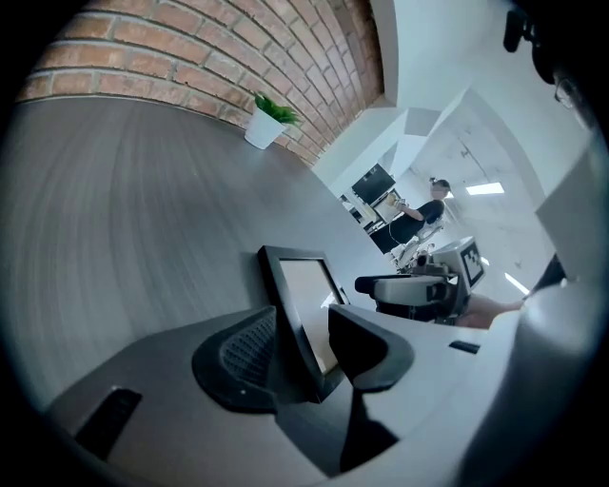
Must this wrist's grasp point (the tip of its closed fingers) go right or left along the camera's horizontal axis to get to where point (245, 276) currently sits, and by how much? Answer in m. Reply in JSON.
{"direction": "left", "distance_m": 0.062}

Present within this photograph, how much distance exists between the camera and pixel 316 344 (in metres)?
0.12

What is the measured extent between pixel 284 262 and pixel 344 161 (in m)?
0.92

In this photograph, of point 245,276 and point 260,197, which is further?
point 260,197

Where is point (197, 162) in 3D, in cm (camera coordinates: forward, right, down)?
(17.2, -15.6, -11.6)

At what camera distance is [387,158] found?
166.5cm

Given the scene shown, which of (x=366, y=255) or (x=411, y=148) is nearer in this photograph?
(x=366, y=255)

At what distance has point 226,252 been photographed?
13.0 cm

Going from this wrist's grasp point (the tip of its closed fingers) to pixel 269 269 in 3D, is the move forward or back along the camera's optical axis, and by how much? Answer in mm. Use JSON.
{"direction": "forward", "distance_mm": 29}

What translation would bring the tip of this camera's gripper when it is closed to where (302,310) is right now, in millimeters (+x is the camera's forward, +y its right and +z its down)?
(24, -8, 17)

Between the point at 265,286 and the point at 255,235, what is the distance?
65 mm

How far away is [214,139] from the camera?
24.5cm

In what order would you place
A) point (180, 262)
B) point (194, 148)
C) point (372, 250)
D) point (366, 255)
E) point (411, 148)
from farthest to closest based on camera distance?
point (411, 148) > point (372, 250) > point (366, 255) > point (194, 148) > point (180, 262)

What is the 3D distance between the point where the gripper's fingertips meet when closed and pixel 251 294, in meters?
0.06

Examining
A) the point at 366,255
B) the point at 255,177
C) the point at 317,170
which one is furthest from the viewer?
the point at 317,170

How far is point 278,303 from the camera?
12.4 centimetres

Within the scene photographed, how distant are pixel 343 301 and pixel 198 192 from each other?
23.1cm

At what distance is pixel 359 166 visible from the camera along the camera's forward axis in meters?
0.96

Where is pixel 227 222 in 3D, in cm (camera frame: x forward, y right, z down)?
(15.3, -8.5, -2.0)

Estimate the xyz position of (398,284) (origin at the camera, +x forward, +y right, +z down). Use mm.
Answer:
(135, 104, 49)

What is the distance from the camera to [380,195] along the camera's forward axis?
1649 mm

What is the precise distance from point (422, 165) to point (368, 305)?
5326mm

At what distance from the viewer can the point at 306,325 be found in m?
0.12

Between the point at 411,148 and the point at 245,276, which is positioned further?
the point at 411,148

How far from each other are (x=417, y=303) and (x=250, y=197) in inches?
10.22

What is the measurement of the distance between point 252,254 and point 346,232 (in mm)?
343

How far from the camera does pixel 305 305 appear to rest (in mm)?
141
